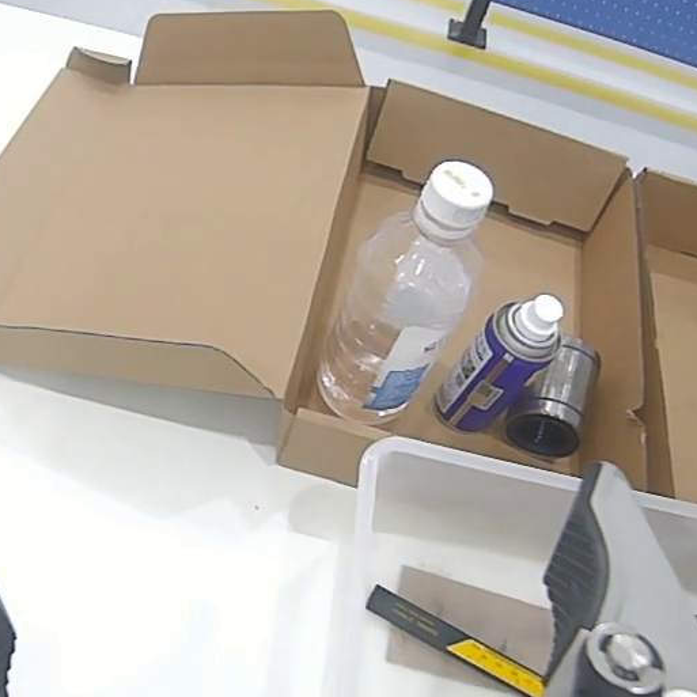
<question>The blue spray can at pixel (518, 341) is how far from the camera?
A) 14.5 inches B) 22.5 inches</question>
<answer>A</answer>
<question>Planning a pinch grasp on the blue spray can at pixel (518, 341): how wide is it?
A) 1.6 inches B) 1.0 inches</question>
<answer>A</answer>
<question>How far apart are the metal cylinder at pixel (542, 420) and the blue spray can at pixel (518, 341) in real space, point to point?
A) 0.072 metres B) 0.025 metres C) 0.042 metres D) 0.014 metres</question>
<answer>A</answer>
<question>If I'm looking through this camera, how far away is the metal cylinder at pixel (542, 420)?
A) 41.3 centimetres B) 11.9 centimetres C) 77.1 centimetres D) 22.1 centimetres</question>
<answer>A</answer>
